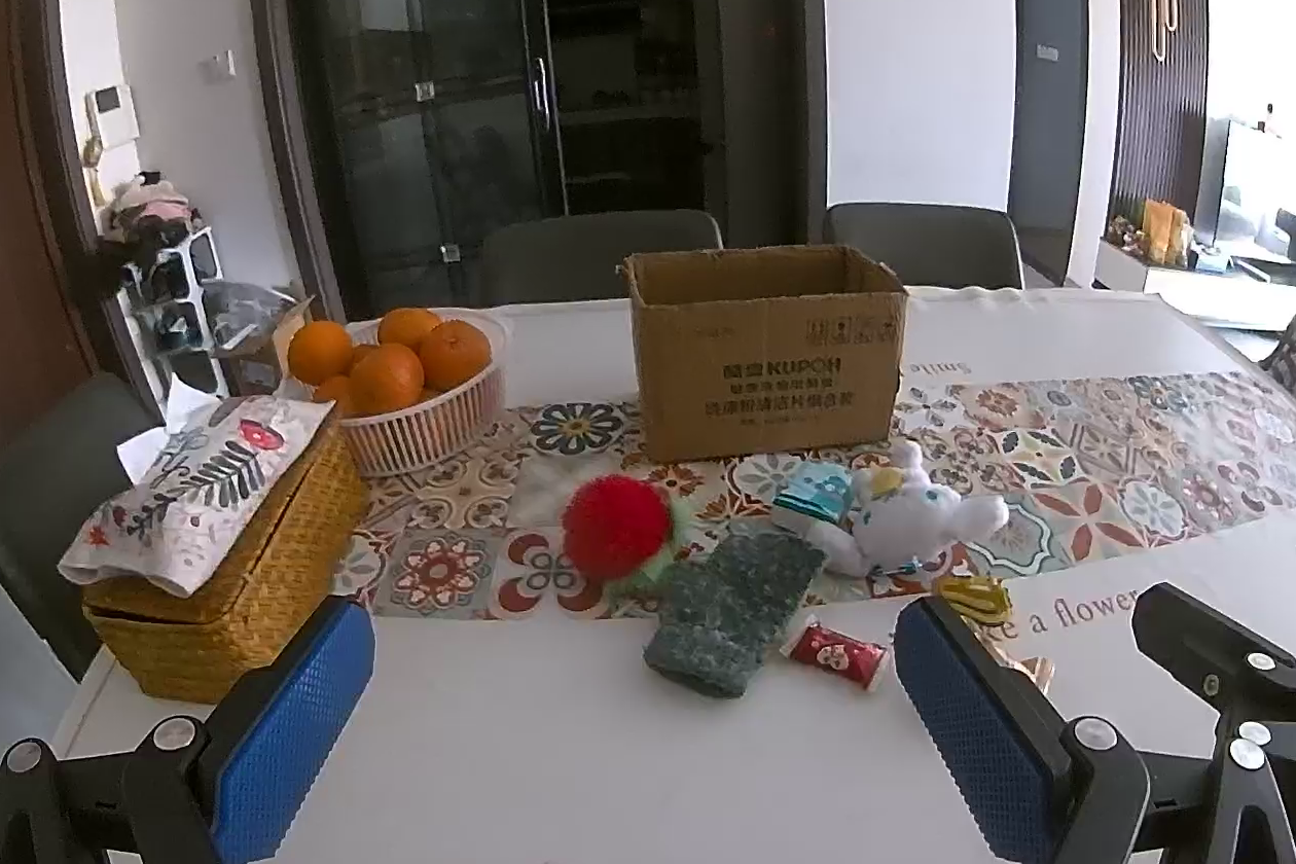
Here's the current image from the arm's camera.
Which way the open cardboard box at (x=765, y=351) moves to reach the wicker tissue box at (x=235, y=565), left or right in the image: left.
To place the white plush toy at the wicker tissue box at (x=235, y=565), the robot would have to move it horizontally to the left in the image.
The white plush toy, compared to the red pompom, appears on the right side in the image.
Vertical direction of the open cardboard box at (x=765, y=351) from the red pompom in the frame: up
